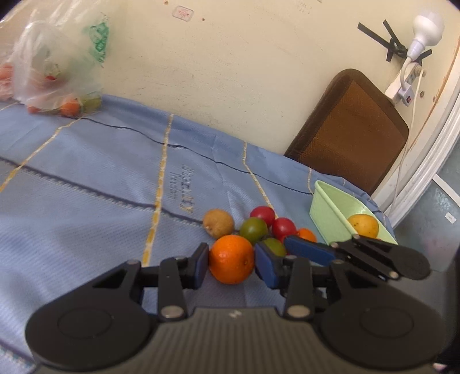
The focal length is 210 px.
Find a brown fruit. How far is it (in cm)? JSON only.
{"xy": [218, 223], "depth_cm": 18.9}
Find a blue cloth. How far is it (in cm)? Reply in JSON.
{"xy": [86, 187], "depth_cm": 16.2}
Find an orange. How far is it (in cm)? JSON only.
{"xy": [231, 259], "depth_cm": 14.2}
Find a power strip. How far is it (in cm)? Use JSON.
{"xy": [395, 90], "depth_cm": 36.5}
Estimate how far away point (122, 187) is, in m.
0.19
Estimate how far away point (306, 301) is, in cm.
6.2
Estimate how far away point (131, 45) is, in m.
0.28
